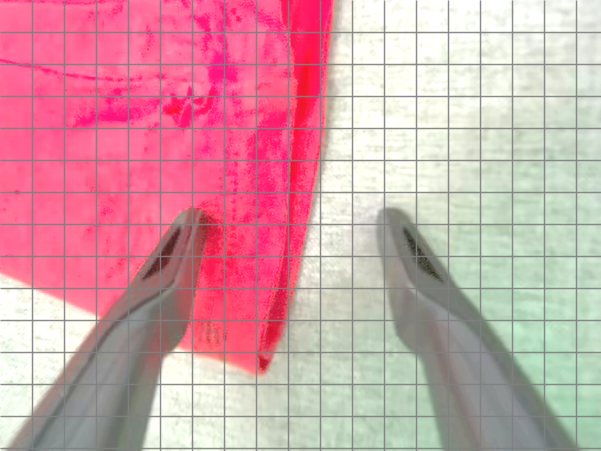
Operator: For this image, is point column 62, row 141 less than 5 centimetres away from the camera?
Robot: no
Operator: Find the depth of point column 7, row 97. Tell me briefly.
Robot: Looks like 12.1 centimetres.
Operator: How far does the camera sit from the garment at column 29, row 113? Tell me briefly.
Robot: I'd estimate 12.0 centimetres.
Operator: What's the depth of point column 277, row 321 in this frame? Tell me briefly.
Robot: Roughly 10.8 centimetres from the viewpoint.
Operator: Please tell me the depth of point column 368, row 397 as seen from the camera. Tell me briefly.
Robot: It's 10.5 centimetres away.
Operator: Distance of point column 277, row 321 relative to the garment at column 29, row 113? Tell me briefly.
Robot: My estimate is 9.4 centimetres.
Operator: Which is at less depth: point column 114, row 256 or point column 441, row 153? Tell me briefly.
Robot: Point column 441, row 153 sits closer.
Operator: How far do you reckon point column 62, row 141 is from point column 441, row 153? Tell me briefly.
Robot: Roughly 10.2 centimetres.
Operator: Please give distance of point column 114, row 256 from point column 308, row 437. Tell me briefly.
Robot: Looks like 6.9 centimetres.
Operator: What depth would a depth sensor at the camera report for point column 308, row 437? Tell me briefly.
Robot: Depth: 11.0 centimetres.
